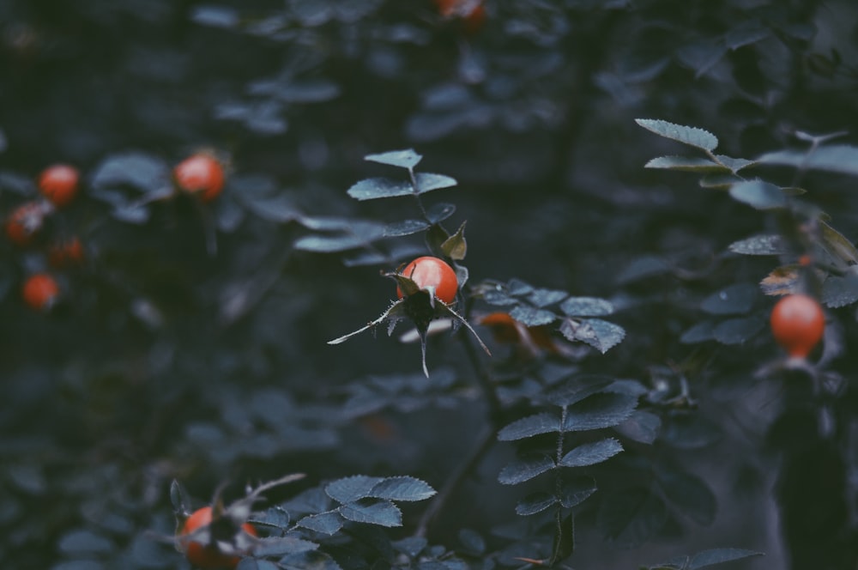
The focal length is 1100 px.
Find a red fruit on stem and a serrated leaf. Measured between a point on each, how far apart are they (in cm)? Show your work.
Red fruit on stem: at (798, 324), depth ≈ 30.4 cm
Serrated leaf: at (680, 133), depth ≈ 33.1 cm
Gap in the image plane ≈ 6.2 cm
Depth gap = 33.1 − 30.4 = 2.7 cm
Distance = √(gap in the image plane² + depth gap²) = √(6.2² + 2.7²) = 6.8 cm
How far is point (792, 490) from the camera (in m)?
0.408
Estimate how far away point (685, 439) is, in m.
0.373
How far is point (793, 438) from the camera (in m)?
0.397
